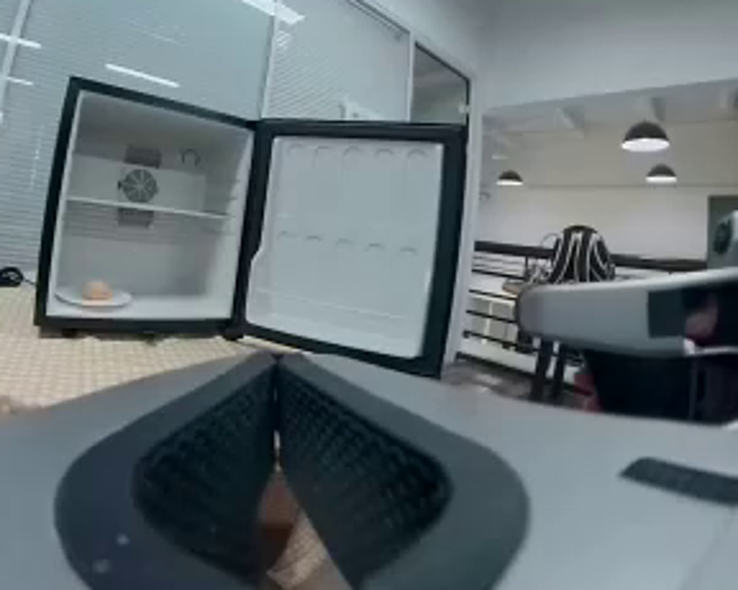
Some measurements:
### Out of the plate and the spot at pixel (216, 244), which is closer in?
The plate.

